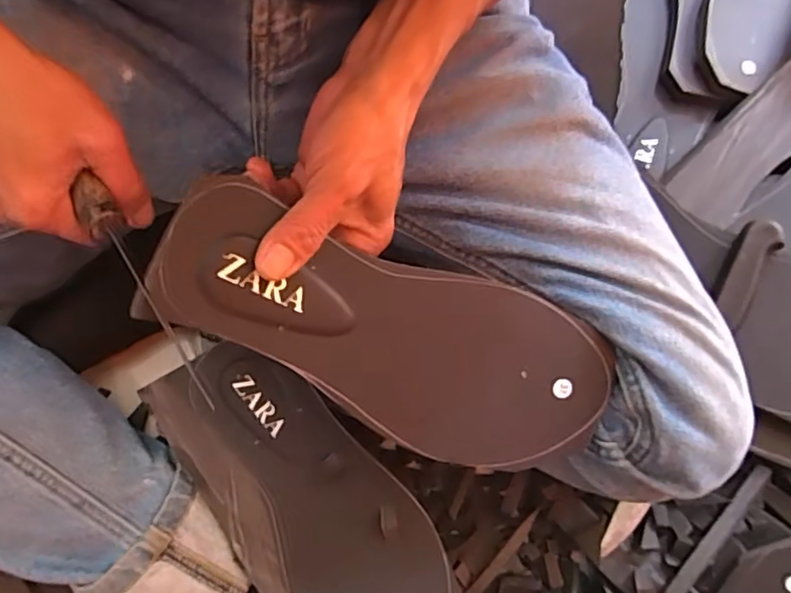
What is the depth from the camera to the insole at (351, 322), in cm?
30.9
